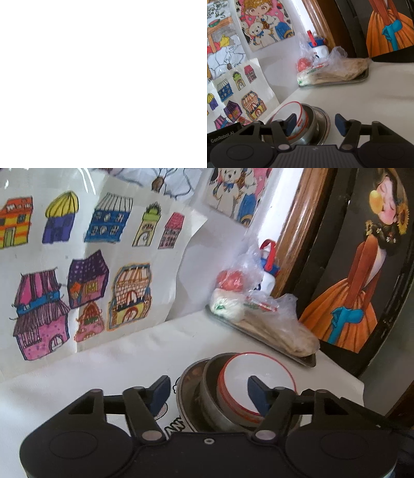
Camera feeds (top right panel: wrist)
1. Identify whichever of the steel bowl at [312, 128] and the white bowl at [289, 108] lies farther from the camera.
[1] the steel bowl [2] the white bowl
2
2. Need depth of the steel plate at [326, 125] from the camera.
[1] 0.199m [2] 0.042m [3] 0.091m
1
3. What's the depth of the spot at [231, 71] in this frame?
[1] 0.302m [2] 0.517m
1
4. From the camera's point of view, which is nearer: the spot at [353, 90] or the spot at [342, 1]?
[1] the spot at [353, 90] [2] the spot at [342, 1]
1
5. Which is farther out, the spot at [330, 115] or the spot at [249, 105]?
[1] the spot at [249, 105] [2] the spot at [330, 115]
1
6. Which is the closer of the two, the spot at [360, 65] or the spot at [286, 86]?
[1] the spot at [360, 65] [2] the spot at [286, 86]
1
